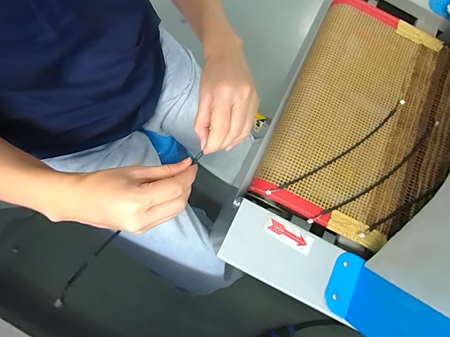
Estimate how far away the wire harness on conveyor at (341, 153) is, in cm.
41.7
